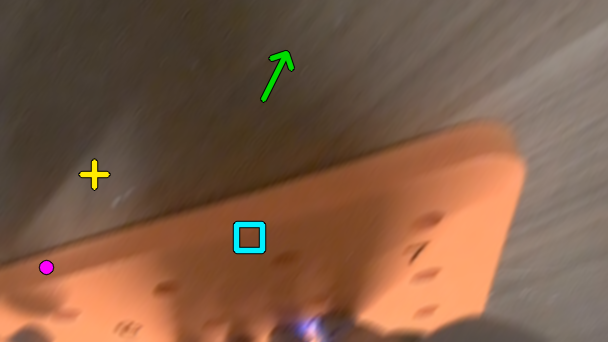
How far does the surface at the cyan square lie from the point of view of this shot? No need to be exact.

98 mm

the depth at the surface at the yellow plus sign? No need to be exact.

89 mm

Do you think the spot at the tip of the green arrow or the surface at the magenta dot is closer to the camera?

the spot at the tip of the green arrow

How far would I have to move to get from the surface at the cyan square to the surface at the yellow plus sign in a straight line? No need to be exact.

32 mm

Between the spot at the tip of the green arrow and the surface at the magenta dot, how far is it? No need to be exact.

69 mm

